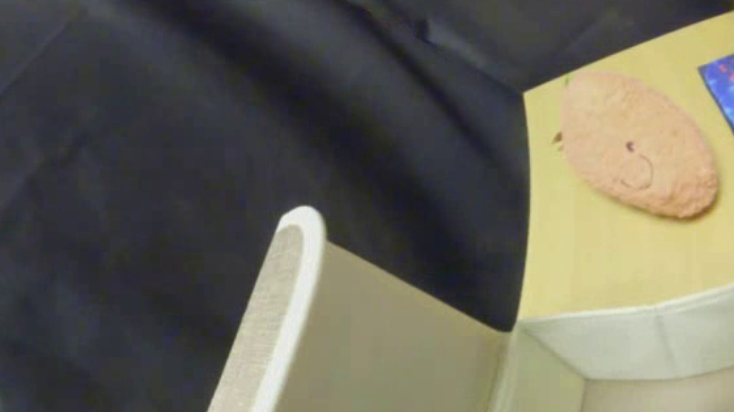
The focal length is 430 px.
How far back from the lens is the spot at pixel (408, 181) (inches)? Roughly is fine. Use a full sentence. The distance between the camera and the spot at pixel (408, 181) comes out to 22 inches.
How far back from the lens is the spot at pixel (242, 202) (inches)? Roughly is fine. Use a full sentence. The distance between the camera and the spot at pixel (242, 202) comes out to 17 inches.
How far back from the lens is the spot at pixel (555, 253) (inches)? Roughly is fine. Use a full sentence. The distance between the camera and the spot at pixel (555, 253) comes out to 18 inches.
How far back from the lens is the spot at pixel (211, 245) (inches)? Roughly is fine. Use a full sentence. The distance between the camera and the spot at pixel (211, 245) comes out to 16 inches.
